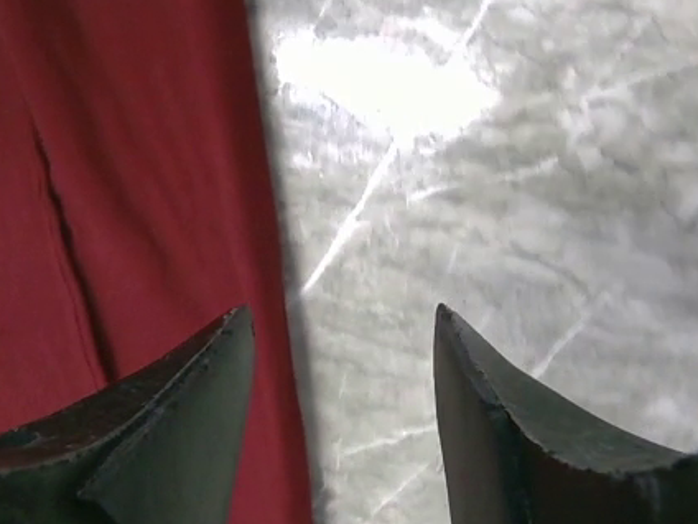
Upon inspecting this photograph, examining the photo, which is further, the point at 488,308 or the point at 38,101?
the point at 38,101

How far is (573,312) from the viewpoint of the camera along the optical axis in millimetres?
189

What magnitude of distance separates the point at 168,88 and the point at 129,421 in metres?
0.15

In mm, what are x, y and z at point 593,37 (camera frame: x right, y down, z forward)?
(60, -56, 156)

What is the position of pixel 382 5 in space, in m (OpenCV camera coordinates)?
(0.009, -0.071, 0.177)

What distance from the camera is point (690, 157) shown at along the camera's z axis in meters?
0.16

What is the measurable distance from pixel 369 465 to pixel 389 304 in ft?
0.25

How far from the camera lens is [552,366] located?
0.657 feet

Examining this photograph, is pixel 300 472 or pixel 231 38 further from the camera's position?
pixel 300 472

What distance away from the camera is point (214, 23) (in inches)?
7.62

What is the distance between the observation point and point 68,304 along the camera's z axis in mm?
288

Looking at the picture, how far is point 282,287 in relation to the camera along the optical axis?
0.763 feet

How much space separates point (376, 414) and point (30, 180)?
0.17 meters

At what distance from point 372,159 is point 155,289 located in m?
0.11

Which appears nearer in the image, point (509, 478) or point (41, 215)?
point (509, 478)

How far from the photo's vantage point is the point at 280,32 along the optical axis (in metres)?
0.19

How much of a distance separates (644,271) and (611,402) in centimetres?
4.6

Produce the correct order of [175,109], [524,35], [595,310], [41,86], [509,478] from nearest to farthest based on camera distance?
[509,478] → [524,35] → [595,310] → [175,109] → [41,86]

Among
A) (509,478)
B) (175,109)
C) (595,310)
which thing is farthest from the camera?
(175,109)

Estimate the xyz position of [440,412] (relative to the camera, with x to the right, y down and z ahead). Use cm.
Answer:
(1.9, 3.0, 13.2)

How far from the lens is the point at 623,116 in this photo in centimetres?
16.1

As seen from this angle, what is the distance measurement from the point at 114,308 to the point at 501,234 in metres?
0.17

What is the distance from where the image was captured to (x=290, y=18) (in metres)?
0.19
